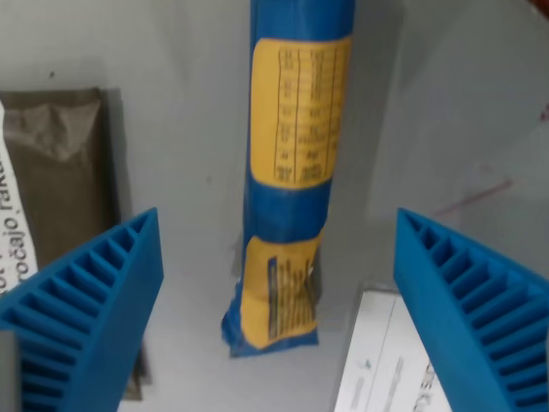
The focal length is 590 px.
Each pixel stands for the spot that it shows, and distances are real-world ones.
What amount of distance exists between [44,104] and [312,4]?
111 millimetres

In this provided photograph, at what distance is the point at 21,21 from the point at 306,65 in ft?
0.36

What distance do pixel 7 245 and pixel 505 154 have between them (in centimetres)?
20.6

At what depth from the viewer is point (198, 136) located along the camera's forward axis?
0.772ft

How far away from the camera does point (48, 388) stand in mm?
95

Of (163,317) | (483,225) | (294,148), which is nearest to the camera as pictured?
(294,148)

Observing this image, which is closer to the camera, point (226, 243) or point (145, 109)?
point (145, 109)

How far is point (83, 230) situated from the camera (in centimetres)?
24.4

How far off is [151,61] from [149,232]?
0.10 m

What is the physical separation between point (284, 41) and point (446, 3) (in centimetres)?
6.6

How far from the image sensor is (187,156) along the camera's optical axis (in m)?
0.24

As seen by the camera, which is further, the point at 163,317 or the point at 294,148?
the point at 163,317

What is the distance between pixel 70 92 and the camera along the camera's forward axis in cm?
22.4

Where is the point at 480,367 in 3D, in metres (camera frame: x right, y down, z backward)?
(0.036, 0.028, -0.103)

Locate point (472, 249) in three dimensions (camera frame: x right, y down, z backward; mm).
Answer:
(41, 9, -123)

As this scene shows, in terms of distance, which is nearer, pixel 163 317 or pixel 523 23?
pixel 523 23

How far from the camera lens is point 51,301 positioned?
108 mm

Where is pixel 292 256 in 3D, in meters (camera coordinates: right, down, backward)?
(0.007, 0.019, -0.217)

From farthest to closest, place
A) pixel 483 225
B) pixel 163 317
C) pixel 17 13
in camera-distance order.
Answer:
pixel 163 317, pixel 483 225, pixel 17 13

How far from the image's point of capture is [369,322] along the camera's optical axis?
0.26 metres

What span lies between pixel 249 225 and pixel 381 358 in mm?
98

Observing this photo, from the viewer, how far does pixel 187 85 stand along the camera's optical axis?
0.747ft

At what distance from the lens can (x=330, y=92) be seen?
0.19 metres
